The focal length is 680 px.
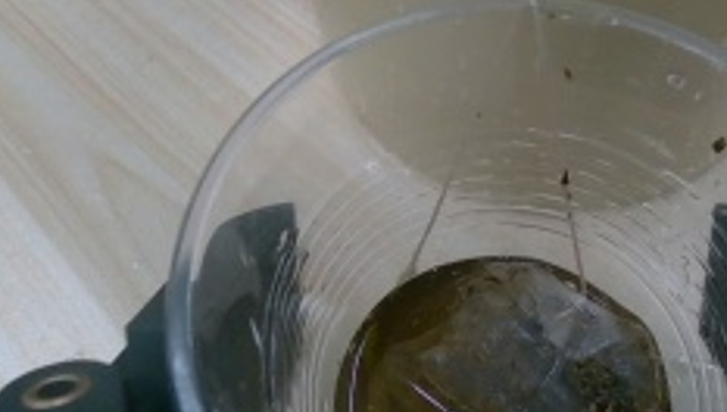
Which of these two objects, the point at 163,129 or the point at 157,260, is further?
the point at 163,129

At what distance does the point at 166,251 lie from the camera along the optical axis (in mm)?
179

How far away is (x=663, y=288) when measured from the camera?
0.125 m

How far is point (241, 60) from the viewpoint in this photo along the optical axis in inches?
8.35

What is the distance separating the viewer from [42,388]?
0.070 metres

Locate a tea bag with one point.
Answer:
(516,369)

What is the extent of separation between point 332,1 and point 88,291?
93 millimetres

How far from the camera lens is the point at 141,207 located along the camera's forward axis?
0.187 meters

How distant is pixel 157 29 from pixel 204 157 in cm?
5.6

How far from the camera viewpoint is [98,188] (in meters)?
0.192

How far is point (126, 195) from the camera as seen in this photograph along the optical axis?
19.0 centimetres

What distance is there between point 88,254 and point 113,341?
2.7 centimetres

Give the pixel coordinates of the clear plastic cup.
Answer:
(547,298)

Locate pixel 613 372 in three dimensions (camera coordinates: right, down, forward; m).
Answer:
(0.047, 0.031, 0.122)

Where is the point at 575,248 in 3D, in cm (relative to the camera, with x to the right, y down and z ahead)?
(4.5, 0.9, 14.0)

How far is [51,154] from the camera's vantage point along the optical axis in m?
0.200

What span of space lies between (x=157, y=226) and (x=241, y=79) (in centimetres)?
5.2
